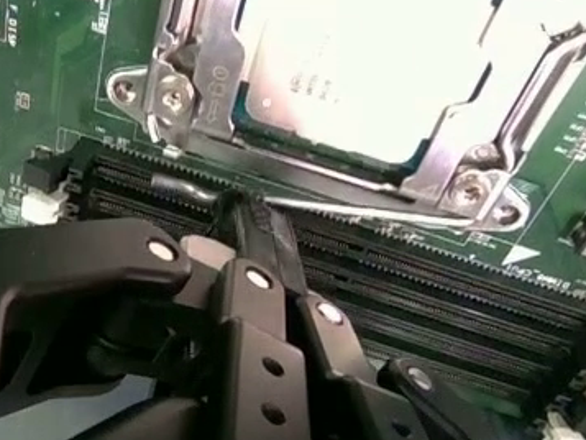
3D dist point (x=373, y=27) to point (x=296, y=150) (metres):
0.033
nearest pick (point (x=373, y=27), point (x=132, y=332)):
point (x=132, y=332)
point (x=209, y=242) distance from point (x=132, y=332) (metres):
0.032
estimated depth of point (x=296, y=150) (metres):
0.154
sensor-to-point (x=529, y=115) distance (metres):
0.144
